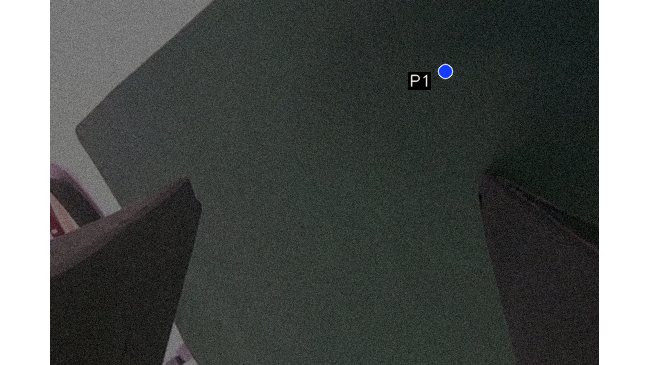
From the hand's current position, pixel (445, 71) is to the right.
